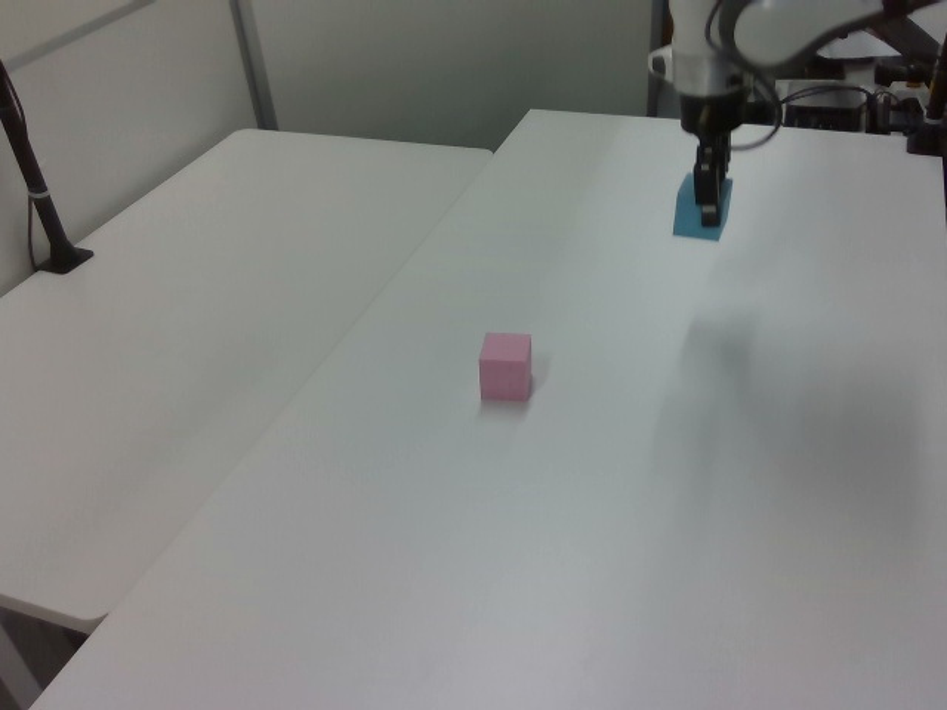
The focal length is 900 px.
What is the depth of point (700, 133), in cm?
107.4
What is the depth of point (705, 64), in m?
1.011
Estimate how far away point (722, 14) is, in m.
0.907
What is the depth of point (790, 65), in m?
0.899
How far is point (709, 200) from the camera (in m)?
1.106
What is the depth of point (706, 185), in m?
1.086
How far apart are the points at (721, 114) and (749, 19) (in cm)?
18.3
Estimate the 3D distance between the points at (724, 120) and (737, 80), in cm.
5.2
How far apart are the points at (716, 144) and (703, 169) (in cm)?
3.9
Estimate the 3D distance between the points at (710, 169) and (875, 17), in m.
0.261
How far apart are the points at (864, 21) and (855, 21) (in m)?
0.008
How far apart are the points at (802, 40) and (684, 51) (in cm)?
16.9
